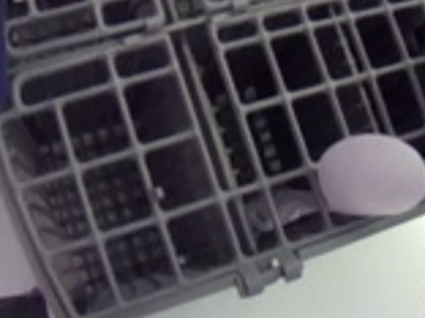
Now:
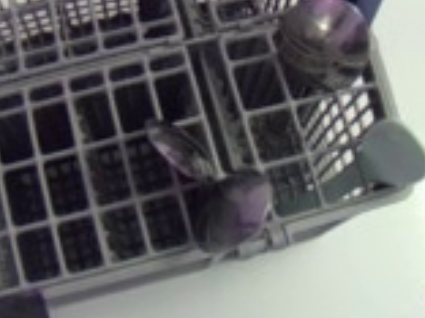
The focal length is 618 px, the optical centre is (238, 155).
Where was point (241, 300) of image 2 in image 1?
[399, 234]
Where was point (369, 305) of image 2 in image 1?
out of view
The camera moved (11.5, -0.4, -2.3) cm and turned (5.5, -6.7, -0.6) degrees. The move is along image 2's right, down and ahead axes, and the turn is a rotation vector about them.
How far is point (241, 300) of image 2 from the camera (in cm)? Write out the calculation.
Match in image 1: (399, 234)
Lens distortion: too large to triangulate
Estimated depth ~ 31.1 cm
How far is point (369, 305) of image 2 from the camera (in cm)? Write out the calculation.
Match in image 1: out of view, so can't triangulate
Estimated depth ~ 31.7 cm
